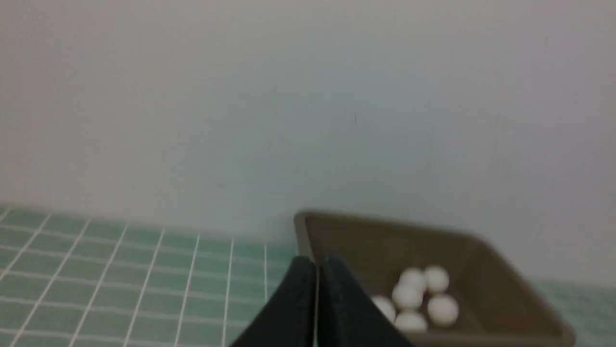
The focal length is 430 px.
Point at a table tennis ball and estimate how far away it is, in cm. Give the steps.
Position in the image: (443, 310)
Endpoints: (427, 310), (458, 310)
Span in pixels = 458 - 427 = 31 px
Actual span ≈ 3.2 cm
Distance from the camera = focal length * actual span / span in pixels = 430 * 3.2 / 31 = 44.4 cm
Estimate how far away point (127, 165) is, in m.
0.48
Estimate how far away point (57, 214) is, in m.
0.50
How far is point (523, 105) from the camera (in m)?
0.49
